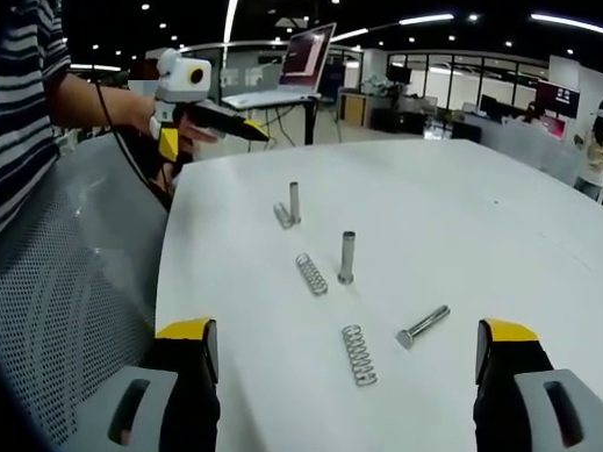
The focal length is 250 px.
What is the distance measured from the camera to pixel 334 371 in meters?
0.165

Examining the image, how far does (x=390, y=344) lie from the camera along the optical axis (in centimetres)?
18.0

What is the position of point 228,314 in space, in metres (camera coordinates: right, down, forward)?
(-0.072, 0.083, 0.217)

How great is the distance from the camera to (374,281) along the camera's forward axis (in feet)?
0.811

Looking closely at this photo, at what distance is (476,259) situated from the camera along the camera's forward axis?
0.259m

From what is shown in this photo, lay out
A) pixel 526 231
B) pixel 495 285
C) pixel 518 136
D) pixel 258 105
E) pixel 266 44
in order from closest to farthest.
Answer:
pixel 495 285 → pixel 526 231 → pixel 258 105 → pixel 518 136 → pixel 266 44

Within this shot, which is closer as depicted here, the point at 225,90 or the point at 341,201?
the point at 341,201

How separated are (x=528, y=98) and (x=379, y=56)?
3773 mm

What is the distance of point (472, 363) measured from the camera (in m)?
0.146

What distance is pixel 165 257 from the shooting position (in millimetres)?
292

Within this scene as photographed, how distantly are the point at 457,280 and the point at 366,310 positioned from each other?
0.117 m

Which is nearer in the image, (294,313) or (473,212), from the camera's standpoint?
(294,313)

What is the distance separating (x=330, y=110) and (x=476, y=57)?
3.805 meters

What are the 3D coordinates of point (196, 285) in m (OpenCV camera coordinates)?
(-0.118, 0.065, 0.251)

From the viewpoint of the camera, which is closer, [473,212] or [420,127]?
[473,212]

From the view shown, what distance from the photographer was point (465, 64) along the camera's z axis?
12.440 feet

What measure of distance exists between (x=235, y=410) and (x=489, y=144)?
4.888 meters

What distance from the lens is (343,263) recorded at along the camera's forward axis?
0.777 ft

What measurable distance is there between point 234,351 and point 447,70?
6491 mm

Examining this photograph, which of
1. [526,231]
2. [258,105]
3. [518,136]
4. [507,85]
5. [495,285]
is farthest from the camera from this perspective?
[507,85]

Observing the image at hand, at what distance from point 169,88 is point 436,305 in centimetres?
40.6

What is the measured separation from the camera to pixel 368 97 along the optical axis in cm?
459.2

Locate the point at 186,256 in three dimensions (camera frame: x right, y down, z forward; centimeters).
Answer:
(-15.1, 3.9, 29.4)
